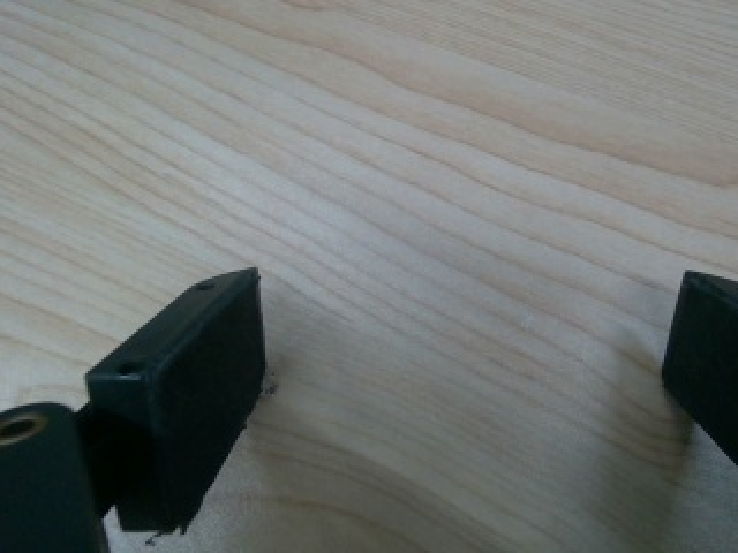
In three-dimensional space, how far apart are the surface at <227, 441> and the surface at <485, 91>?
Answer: Roughly 110 millimetres.
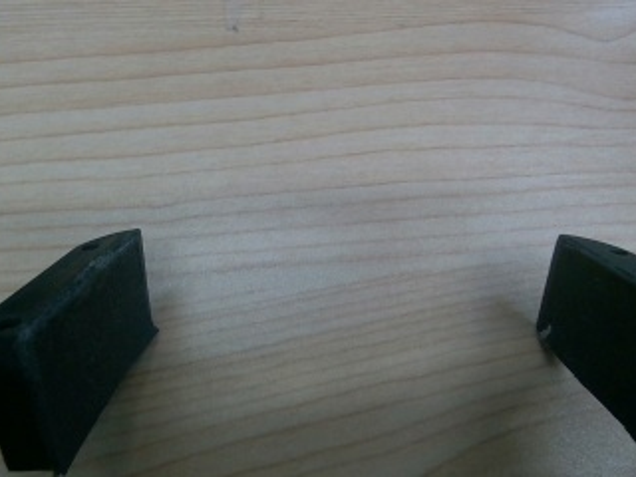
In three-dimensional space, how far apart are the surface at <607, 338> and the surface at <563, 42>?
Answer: Roughly 110 millimetres.
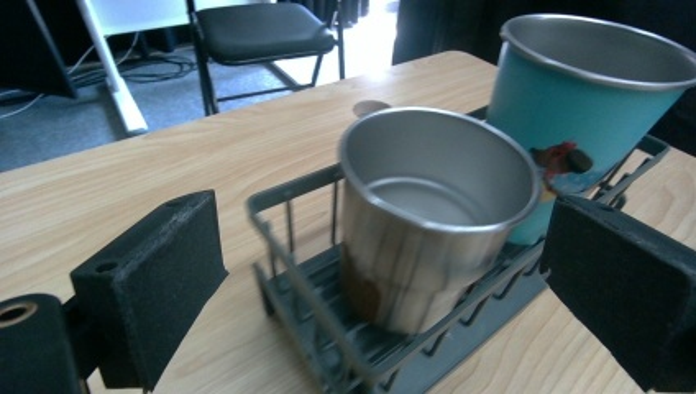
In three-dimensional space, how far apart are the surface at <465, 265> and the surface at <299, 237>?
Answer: Roughly 168 millimetres.
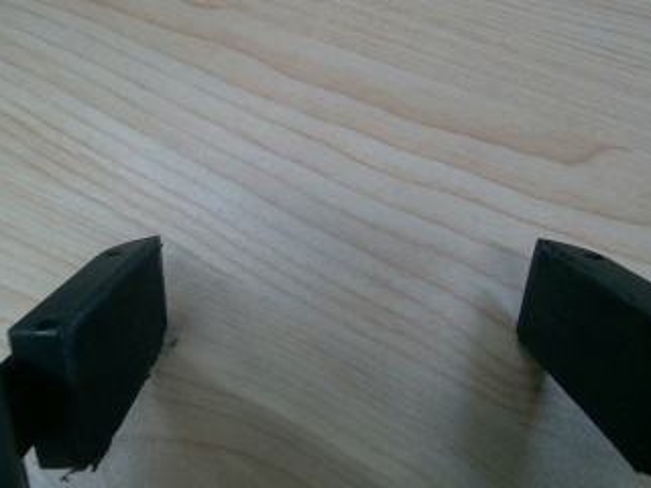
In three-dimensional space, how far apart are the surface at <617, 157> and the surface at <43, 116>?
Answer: Roughly 168 millimetres.
